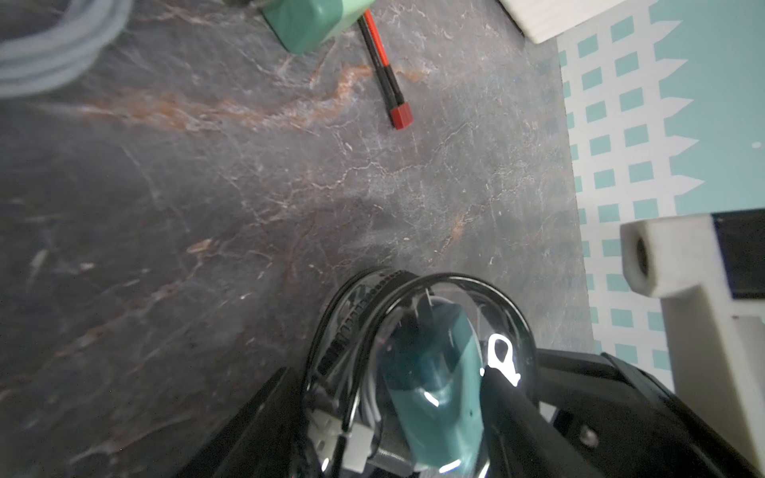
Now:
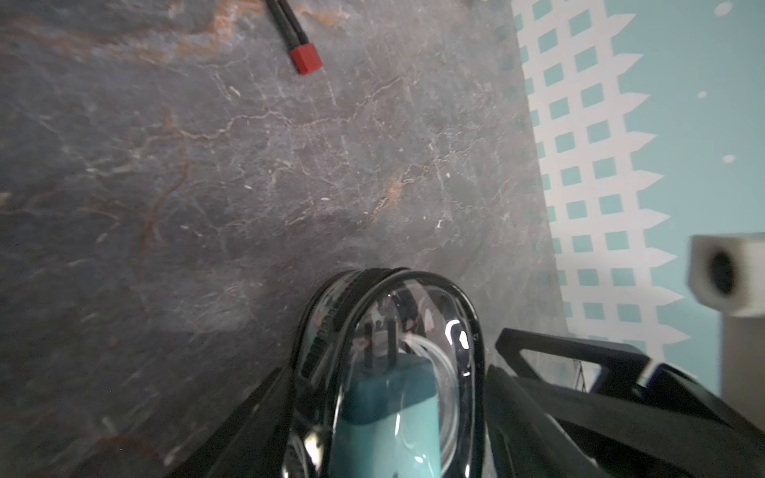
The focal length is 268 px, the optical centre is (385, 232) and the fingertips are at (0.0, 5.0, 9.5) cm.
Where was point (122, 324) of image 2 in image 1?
[269, 347]
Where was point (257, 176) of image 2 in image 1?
[360, 220]
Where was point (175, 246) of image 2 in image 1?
[305, 282]
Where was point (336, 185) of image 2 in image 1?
[414, 226]
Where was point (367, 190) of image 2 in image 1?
[437, 230]
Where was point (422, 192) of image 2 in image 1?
[479, 230]
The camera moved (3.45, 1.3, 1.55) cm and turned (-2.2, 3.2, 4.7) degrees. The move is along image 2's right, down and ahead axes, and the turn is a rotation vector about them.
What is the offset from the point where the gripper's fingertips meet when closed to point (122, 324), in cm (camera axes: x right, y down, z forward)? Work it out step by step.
Same point in image 1: (269, 347)
Lens distortion: small
Without the rotation = (269, 347) rotated by (2.2, -3.2, -4.7) degrees = (262, 347)
Parallax in x = 262 - 122 = 140 px
Pixels from centre = 262 - 385 = -123 px
Depth = (focal length * move right - pixels from centre * move ahead) / parallax = (268 * 3.45 - (-123) * 1.55) / 140 = (924.6 - (-190.65)) / 140 = 1115.25 / 140 = 8.0 cm
Right of the camera ~ -7.9 cm
Down from the camera ~ 2.6 cm
From the fingertips = (right, down, depth) - fingertips = (-7.9, 2.6, 8.0) - (0.0, 5.0, 9.5) = (-7.9, -2.4, -1.5) cm
Between the fingers? no
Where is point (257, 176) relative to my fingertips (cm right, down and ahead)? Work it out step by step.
Same point in image 1: (360, 220)
Lens distortion: small
Without the rotation = (360, 220) rotated by (2.2, -3.2, -4.7) degrees = (343, 212)
Parallax in x = 343 - 257 = 86 px
Pixels from centre = 343 - 385 = -42 px
Depth = (focal length * move right - pixels from centre * move ahead) / parallax = (268 * 3.45 - (-42) * 1.55) / 86 = (924.6 - (-65.1)) / 86 = 989.7 / 86 = 11.5 cm
Right of the camera = (x - centre x) * depth / focal length = (257 - 385) * 11.5 / 268 = -5.5 cm
Down from the camera = (y - centre y) * depth / focal length = (176 - 232) * 11.5 / 268 = -2.4 cm
From the fingertips = (right, down, depth) - fingertips = (-5.5, -2.4, 11.5) - (0.0, 5.0, 9.5) = (-5.5, -7.4, 2.0) cm
Between the fingers? no
